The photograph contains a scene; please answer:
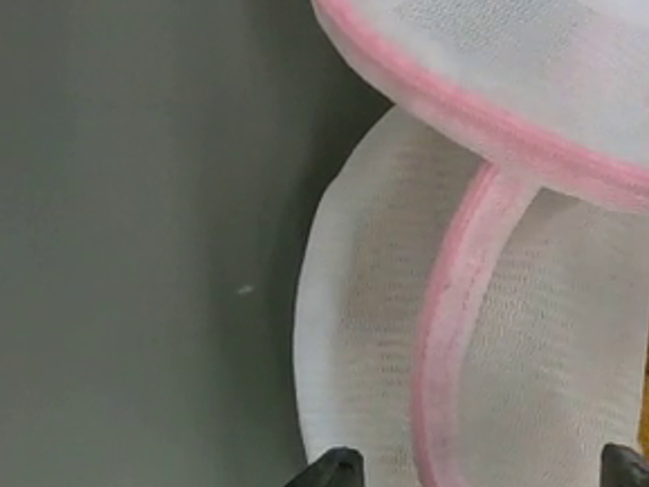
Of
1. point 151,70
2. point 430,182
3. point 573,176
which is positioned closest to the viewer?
point 573,176

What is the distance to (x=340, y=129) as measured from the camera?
227 millimetres

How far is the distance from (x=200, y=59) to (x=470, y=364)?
0.102 meters

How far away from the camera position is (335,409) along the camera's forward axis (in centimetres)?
19.1

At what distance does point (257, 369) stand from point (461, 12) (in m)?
0.101

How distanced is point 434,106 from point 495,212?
0.069 feet

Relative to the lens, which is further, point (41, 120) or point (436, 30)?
point (41, 120)

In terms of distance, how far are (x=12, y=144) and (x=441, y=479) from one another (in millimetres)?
117

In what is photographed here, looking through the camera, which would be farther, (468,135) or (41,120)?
(41,120)

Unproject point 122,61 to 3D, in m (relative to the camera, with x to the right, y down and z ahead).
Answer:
(-0.043, -0.039, 0.209)

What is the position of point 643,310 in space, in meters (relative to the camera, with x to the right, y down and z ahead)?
(0.060, 0.012, 0.158)

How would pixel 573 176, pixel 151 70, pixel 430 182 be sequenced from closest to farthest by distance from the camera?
pixel 573 176, pixel 430 182, pixel 151 70

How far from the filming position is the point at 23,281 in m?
0.201

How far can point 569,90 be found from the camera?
0.151 m

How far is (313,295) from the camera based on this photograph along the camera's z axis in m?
0.199

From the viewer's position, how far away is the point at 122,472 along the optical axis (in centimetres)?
20.7

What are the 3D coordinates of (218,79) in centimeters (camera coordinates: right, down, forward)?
(-2.3, -3.7, 21.6)

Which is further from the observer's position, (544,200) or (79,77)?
(79,77)

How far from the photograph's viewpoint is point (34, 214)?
202 mm

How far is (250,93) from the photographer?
219mm

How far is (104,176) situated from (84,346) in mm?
38

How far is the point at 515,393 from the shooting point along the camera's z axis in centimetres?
15.5

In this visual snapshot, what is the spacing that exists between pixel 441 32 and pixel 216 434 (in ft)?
0.363
